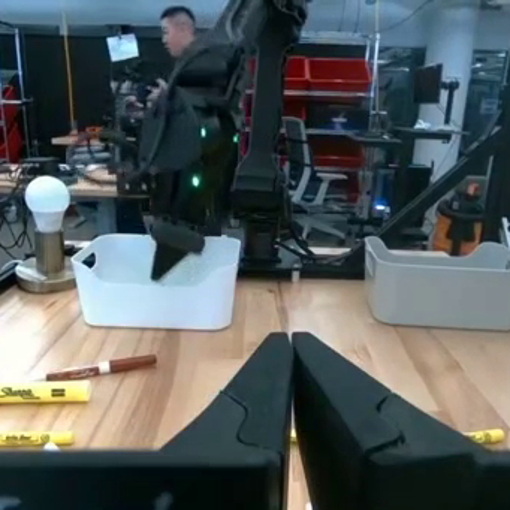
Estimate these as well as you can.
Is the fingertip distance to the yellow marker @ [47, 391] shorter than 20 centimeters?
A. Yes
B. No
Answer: B. No
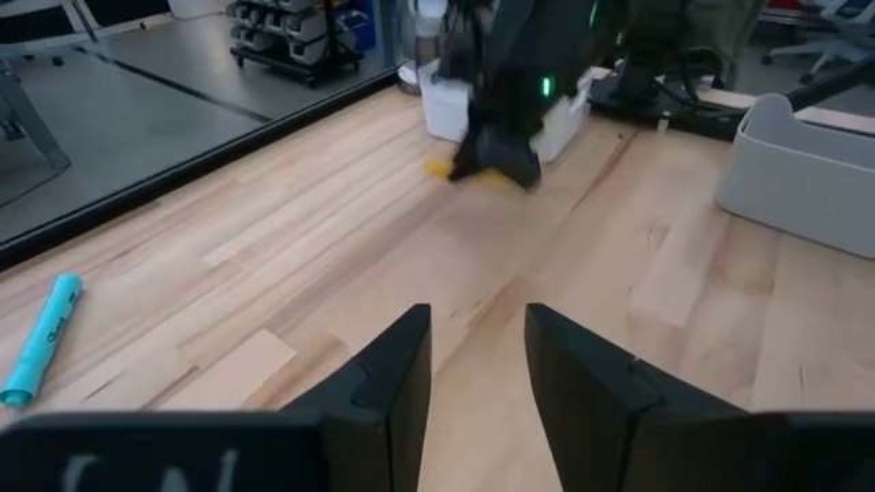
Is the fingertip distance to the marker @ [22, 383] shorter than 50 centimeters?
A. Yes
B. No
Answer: A. Yes
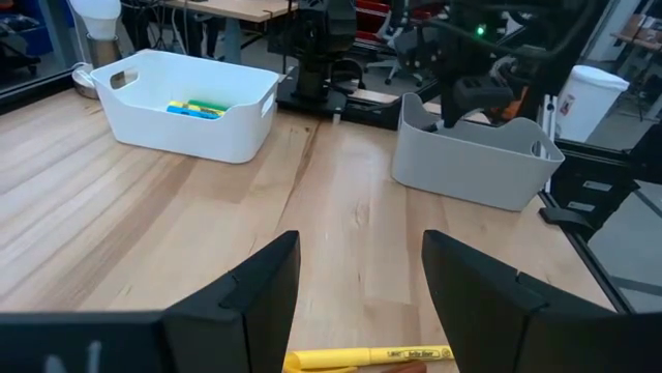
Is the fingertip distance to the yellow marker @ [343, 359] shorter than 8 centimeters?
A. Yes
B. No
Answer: B. No
